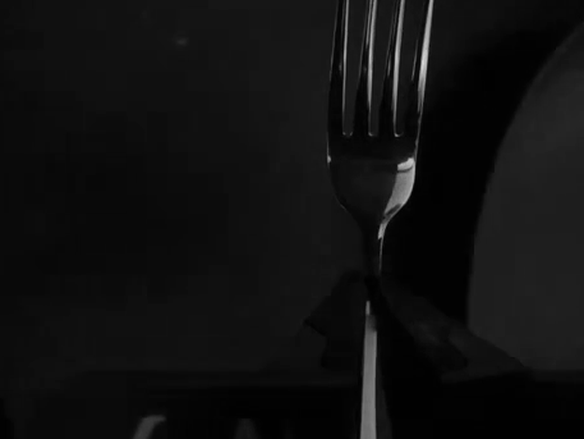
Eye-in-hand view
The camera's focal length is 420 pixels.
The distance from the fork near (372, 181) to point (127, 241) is ninety-two millimetres.
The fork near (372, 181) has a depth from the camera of one hundred five millimetres.
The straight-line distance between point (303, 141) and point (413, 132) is sixty-nine millimetres.
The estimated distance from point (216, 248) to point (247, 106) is fifty-five millimetres.
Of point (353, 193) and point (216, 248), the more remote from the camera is point (216, 248).
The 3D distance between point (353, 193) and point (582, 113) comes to one hundred ninety-one millimetres.
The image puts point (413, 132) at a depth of one hundred eight millimetres.
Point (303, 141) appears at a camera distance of one hundred seventy millimetres.
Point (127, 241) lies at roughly one hundred fifty-one millimetres from the camera.
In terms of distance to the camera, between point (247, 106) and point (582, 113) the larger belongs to point (582, 113).
